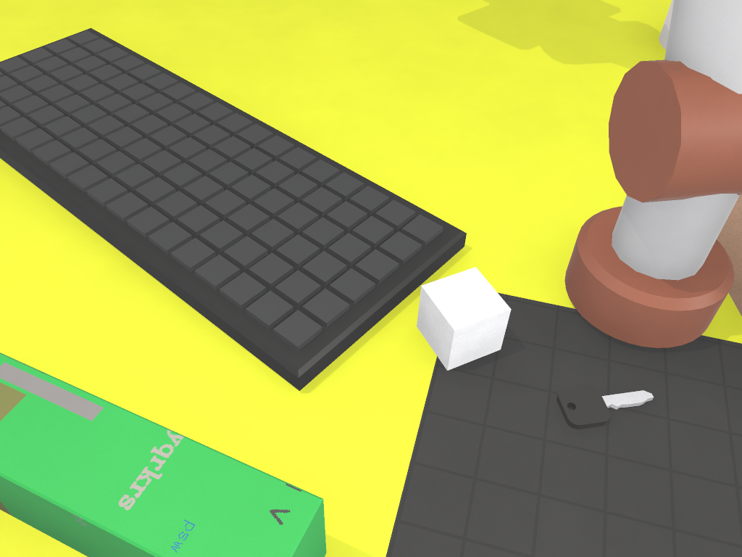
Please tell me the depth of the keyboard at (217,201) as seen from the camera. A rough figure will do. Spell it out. three hundred seventy-three millimetres
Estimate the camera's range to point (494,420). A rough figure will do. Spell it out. two hundred ninety-eight millimetres
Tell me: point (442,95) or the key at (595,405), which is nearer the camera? the key at (595,405)
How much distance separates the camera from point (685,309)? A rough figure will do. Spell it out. three hundred five millimetres
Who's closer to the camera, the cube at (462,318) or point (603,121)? the cube at (462,318)
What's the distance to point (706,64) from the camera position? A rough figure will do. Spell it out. two hundred fifty-three millimetres
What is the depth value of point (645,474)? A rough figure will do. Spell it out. two hundred eighty-one millimetres
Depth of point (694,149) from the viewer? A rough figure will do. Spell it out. two hundred fifty-one millimetres
